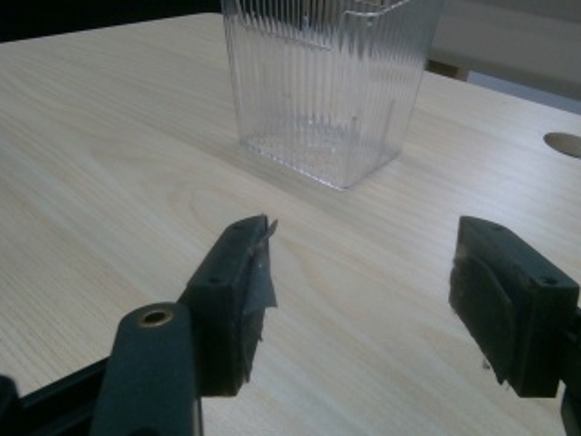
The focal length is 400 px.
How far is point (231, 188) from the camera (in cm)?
24.9
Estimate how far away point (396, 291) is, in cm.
19.2
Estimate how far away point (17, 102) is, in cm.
31.8
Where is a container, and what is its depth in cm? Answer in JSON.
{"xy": [327, 55], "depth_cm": 20.6}
